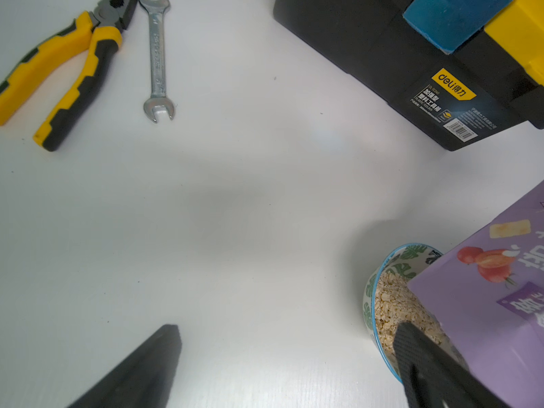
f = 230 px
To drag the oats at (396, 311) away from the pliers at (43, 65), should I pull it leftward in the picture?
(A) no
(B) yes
A
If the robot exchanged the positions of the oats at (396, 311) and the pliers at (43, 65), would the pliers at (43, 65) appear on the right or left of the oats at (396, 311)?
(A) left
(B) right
B
